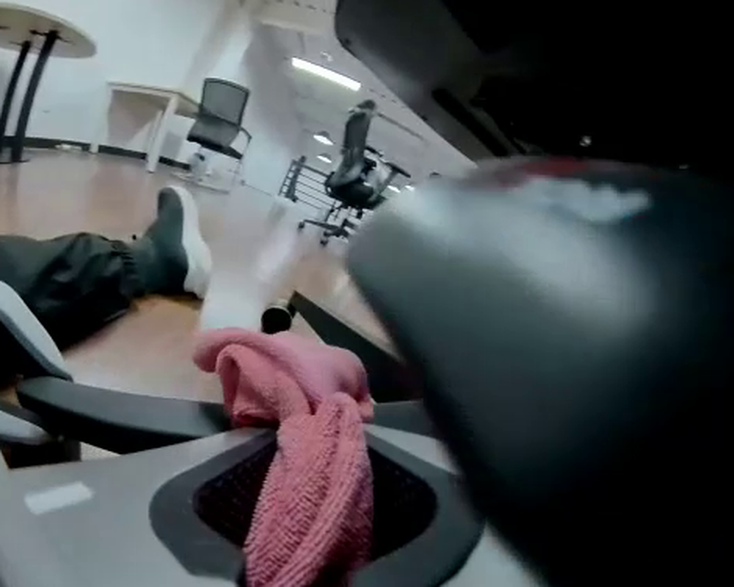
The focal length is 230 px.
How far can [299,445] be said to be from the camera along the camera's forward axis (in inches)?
2.84

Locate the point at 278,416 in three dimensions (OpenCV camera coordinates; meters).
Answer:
(-0.036, 0.052, 0.087)

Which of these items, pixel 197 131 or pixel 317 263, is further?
pixel 197 131

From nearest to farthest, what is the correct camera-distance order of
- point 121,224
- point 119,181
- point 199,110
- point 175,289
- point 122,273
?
point 122,273
point 175,289
point 121,224
point 119,181
point 199,110

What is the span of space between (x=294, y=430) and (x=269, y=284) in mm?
610

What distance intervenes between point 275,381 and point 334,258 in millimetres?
1483

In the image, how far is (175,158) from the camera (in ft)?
7.609

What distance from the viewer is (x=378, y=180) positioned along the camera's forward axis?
186.5cm

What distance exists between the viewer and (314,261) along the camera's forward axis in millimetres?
1171

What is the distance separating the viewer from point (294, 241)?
1.411 metres

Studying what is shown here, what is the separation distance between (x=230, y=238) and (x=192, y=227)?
49.9 centimetres

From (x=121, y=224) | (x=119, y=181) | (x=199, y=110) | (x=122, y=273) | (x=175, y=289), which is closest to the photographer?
(x=122, y=273)

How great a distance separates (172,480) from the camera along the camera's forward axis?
3.8 centimetres

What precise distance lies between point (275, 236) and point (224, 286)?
0.865 metres

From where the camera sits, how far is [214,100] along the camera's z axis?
1487 mm

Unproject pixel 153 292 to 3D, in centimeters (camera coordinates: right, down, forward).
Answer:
(-37.1, -0.6, 31.2)

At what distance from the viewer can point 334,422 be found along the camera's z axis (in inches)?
3.16

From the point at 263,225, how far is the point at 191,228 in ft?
3.558

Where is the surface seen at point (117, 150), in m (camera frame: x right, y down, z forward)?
(-2.593, -1.665, 1.478)

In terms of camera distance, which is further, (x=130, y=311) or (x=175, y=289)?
(x=175, y=289)

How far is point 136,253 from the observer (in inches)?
10.30

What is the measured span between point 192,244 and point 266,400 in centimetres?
41.6

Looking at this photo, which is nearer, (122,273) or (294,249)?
(122,273)
